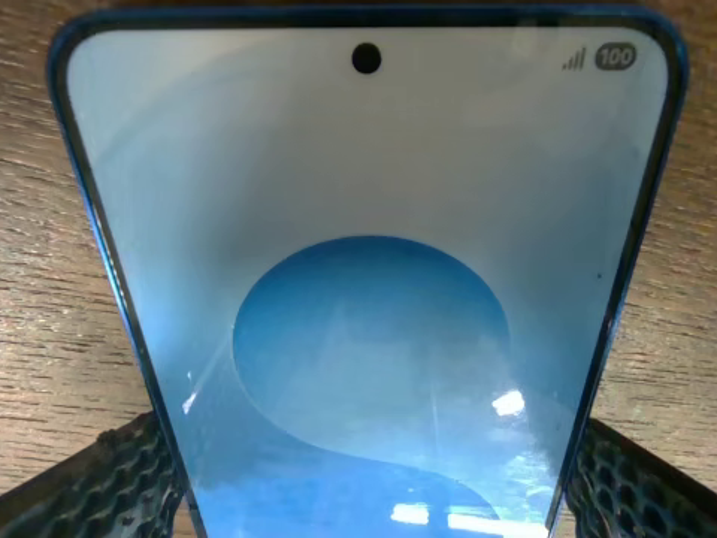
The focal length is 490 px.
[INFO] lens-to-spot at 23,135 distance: 3 in.
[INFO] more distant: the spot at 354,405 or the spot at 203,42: The spot at 354,405.
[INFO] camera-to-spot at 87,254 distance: 3 in.
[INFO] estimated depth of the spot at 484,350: 3 in.
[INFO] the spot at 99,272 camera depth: 3 in.
